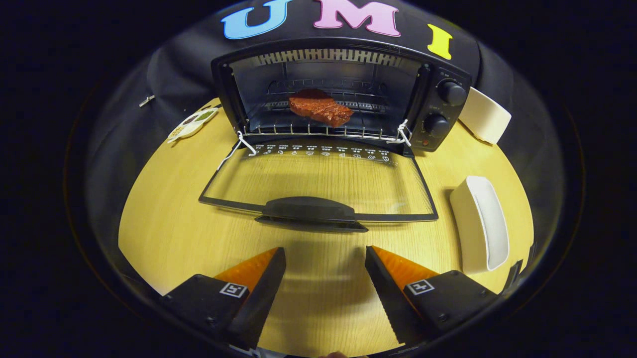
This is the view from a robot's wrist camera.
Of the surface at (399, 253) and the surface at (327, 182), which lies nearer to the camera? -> the surface at (399, 253)
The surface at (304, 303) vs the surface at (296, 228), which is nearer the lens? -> the surface at (304, 303)
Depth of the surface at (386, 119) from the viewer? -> around 10 in
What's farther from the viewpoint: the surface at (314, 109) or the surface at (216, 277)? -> the surface at (314, 109)
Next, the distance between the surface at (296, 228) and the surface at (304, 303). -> around 4 in
